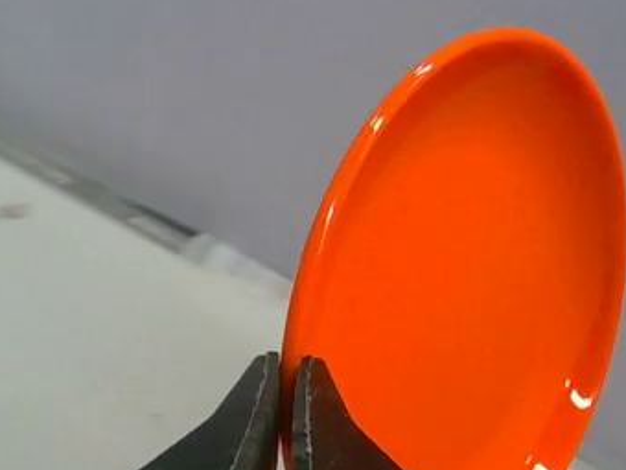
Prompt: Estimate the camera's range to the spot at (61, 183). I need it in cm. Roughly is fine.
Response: 76 cm.

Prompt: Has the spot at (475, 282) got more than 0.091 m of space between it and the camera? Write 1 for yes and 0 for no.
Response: 1

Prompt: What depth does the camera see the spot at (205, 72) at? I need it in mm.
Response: 647 mm.

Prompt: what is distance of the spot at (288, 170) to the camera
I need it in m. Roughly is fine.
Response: 0.67 m.

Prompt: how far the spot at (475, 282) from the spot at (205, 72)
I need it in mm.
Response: 482 mm.

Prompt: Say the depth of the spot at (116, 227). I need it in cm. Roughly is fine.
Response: 73 cm.

